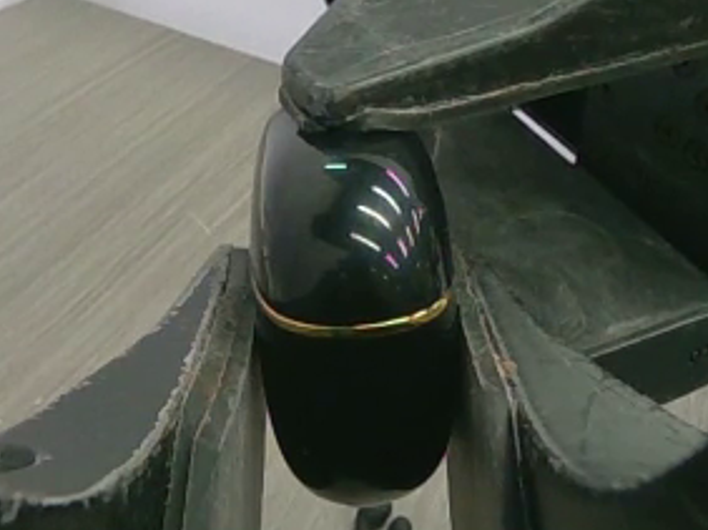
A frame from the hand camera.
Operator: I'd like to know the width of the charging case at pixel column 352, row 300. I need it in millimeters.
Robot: 22 millimeters
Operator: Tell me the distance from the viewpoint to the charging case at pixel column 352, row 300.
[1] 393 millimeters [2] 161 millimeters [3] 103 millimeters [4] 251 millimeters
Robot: 3
